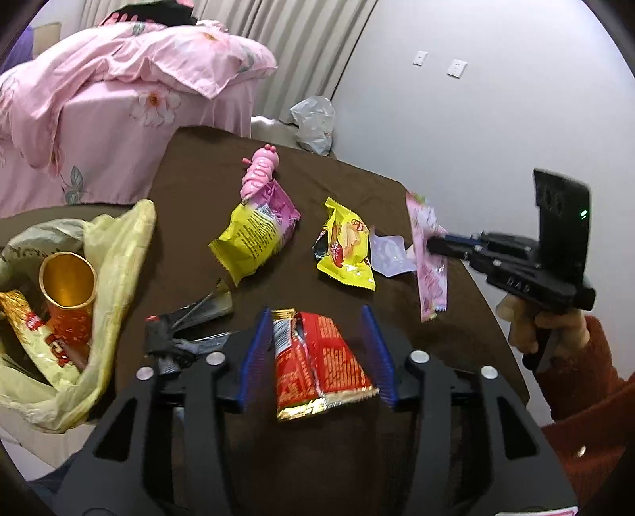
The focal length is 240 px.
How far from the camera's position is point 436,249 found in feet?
0.670

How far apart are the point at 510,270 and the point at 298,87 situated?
2252mm

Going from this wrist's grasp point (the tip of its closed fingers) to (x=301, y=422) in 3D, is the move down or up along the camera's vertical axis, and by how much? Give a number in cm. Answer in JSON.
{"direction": "down", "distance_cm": 8.4}

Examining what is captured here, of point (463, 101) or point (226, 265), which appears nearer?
point (226, 265)

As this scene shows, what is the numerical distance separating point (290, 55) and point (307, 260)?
2.146 meters

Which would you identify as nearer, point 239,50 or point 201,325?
point 201,325

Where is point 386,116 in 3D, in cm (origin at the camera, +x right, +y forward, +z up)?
(40.6, 117.3, 77.2)

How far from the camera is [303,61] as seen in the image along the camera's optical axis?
1625mm

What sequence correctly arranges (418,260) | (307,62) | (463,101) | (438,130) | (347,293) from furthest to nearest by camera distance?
(307,62), (438,130), (463,101), (347,293), (418,260)

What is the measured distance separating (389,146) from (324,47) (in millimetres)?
1332

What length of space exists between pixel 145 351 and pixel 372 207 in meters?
0.381

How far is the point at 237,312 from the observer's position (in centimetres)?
18.2

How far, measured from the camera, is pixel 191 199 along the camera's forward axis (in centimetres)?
23.9

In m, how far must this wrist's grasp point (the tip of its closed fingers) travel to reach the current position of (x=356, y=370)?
0.066

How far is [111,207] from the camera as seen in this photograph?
0.428 m

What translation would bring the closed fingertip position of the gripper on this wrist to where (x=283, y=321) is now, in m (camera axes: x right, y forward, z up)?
(-0.023, 0.048, -0.017)

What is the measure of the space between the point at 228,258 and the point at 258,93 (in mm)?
2176

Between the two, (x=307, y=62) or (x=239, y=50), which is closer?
(x=239, y=50)

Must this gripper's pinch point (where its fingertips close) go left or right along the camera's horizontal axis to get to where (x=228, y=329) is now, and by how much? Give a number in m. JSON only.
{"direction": "left", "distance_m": 0.064}

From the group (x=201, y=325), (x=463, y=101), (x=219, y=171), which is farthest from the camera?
(x=463, y=101)

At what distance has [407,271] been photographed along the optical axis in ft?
1.013

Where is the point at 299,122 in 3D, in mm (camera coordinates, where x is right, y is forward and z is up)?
(-106, 1627, 973)

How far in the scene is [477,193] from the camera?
66.0 centimetres

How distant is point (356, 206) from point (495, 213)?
536 mm

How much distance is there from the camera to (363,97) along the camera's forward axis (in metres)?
1.421

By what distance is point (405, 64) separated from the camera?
97.6 centimetres

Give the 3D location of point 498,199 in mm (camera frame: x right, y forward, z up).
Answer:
(570, 580, 168)
